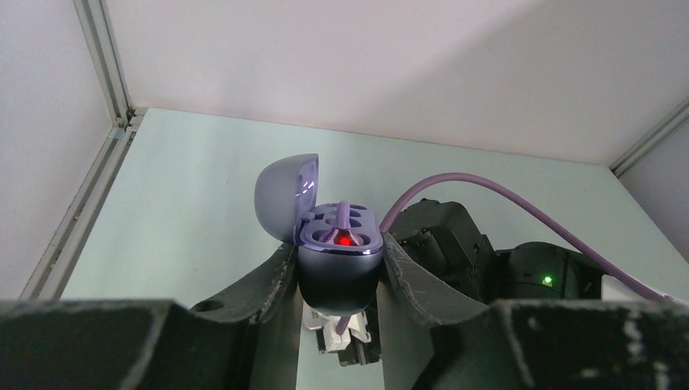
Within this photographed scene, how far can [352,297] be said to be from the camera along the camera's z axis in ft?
0.363

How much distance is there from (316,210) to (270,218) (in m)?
0.020

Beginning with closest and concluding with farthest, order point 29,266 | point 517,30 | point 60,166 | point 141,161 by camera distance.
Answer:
point 29,266
point 60,166
point 141,161
point 517,30

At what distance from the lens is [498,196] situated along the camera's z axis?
72.6 centimetres

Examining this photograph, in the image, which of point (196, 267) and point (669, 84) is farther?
point (669, 84)

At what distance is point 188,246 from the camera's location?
1.608 ft

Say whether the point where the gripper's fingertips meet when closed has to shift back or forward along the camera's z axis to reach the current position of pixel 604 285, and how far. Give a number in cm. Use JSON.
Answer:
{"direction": "forward", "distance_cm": 11.2}

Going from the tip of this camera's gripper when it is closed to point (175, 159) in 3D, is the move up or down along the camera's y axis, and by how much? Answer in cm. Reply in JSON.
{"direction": "up", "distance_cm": 7.9}

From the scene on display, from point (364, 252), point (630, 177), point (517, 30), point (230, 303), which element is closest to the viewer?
point (230, 303)

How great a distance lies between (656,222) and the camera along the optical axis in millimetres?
842

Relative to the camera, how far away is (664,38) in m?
0.669

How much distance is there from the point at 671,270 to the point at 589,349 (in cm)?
93.4

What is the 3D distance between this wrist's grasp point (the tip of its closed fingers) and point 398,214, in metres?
0.183

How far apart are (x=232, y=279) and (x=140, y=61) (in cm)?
41.5

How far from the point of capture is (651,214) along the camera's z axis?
2.803ft

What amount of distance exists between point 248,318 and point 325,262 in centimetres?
4.3

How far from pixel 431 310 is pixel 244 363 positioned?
3.7 centimetres

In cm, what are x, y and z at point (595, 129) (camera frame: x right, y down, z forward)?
(59.0, -15.6, 82.3)

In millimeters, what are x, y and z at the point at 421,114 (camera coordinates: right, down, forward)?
(157, -170, 741)

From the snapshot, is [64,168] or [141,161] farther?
[141,161]

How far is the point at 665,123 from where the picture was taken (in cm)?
82.5

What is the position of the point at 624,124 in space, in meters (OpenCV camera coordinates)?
(0.659, -0.168, 0.822)

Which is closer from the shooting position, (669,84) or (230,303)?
(230,303)

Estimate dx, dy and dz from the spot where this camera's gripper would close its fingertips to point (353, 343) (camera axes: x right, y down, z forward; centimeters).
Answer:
(0.8, 11.7, 17.2)

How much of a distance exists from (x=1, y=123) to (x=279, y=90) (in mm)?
395

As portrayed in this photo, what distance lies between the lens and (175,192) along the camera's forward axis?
0.544 meters

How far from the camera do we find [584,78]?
717 millimetres
